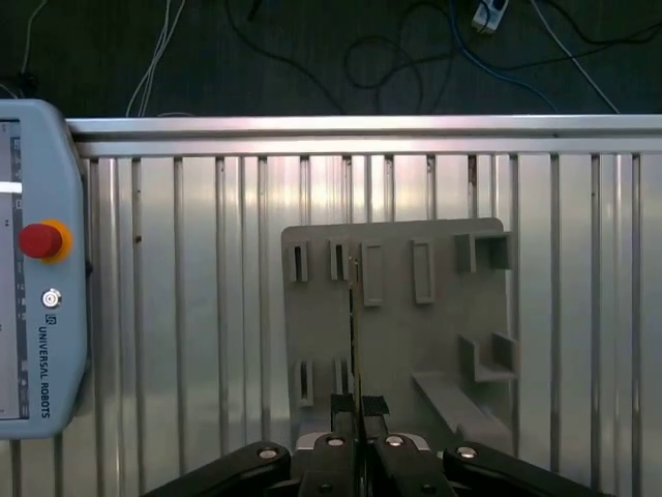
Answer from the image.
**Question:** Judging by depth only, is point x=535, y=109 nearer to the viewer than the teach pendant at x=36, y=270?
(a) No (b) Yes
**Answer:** a

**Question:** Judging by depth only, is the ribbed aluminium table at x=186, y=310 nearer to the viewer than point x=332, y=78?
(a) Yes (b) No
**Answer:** a

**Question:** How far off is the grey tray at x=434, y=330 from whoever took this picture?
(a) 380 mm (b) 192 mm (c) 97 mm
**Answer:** a

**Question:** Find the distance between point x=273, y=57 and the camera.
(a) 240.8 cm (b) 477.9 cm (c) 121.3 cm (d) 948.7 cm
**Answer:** c

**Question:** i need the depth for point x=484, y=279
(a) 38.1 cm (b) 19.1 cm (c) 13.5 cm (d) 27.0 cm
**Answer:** a

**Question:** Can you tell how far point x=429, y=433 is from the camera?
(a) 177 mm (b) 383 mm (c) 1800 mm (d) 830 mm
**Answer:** b

